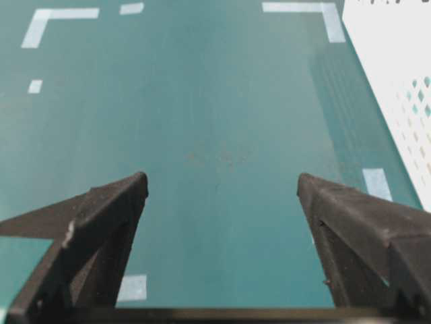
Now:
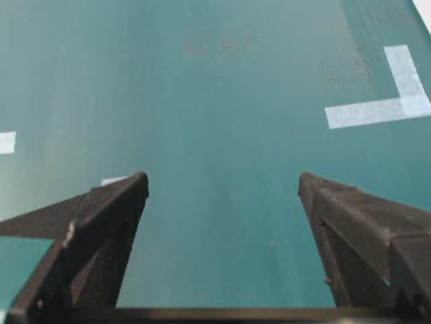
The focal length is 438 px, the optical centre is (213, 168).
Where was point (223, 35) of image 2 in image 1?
[222, 147]
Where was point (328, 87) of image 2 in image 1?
hidden
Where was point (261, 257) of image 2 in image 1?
out of view
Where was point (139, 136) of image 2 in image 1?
[143, 239]
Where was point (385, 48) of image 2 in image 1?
[364, 170]
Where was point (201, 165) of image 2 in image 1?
[197, 272]
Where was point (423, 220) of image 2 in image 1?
on the gripper
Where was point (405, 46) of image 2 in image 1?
[381, 169]
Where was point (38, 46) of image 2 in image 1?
[56, 145]
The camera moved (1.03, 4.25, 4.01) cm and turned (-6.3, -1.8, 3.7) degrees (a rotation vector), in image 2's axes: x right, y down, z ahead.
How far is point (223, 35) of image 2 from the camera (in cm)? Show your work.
Match in image 1: (222, 147)
Lens distortion: small
Without the rotation = (222, 147) rotated by (6.3, 1.8, -3.7) degrees = (233, 97)
Parallax in y = 97 - 35 = 62 px
Pixels from centre = 97 - 168 = -71 px
Depth = (focal length * move down - pixels from centre * move ahead) / parallax = (438 * 4.25 - (-71) * 4.01) / 62 = (1861.5 - (-284.71)) / 62 = 2146.21 / 62 = 34.6 cm
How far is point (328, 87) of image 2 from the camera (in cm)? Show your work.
Match in image 1: hidden, so can't triangulate
Depth by eye ≈ 31.6 cm
